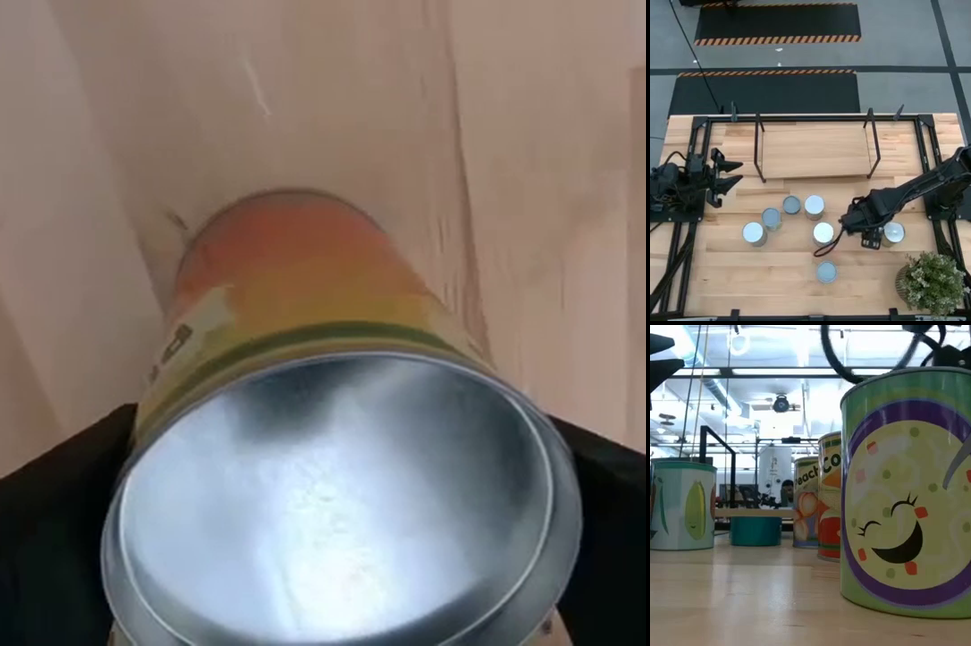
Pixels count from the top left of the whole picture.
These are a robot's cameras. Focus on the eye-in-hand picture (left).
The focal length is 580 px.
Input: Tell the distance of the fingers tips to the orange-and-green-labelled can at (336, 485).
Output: From the end effector fingertips to the orange-and-green-labelled can at (336, 485) it is 23 mm.
